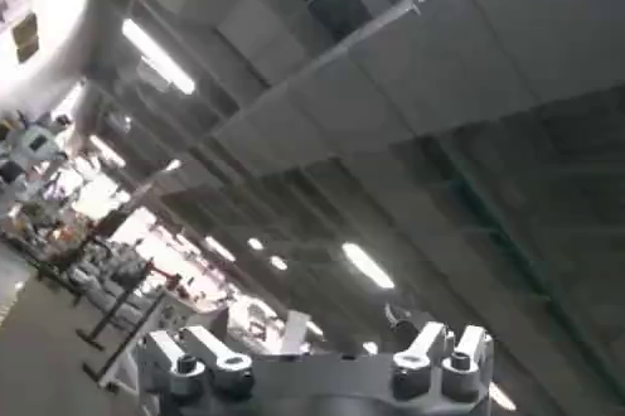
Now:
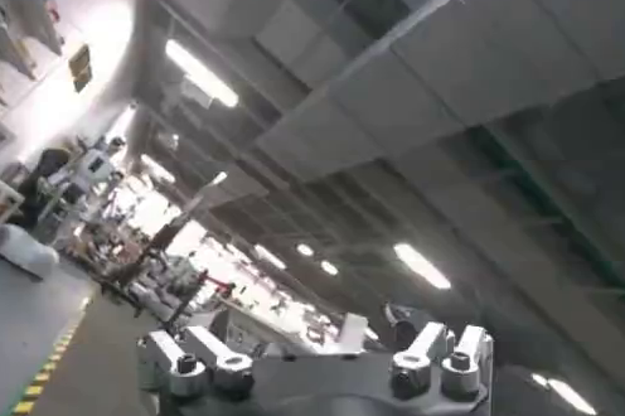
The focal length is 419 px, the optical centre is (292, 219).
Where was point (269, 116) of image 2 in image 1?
[226, 107]
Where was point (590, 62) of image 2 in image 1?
[530, 85]
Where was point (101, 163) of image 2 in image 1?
[44, 141]
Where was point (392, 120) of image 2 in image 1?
[347, 122]
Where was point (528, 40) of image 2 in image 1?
[477, 59]
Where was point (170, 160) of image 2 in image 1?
[121, 144]
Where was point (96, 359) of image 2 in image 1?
[26, 349]
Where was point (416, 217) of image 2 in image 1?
[365, 218]
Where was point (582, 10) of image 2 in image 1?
[526, 37]
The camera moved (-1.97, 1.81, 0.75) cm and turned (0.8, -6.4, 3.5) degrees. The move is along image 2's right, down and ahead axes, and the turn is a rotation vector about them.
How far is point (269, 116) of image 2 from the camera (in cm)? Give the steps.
In image 1: (226, 107)
Lens distortion: small
With the camera's turn undone = (226, 107) rotated by (-0.8, 6.4, -3.5) degrees = (267, 117)
Disparity in x = 267 - 269 = -2 px, too small to triangulate
Depth ~ 617.9 cm
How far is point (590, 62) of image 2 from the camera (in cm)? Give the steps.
In image 1: (530, 85)
Lens distortion: small
With the camera's turn undone = (530, 85) rotated by (-0.8, 6.4, -3.5) degrees = (586, 65)
Disparity in x = 586 - 590 = -4 px, too small to triangulate
Depth ~ 213.7 cm
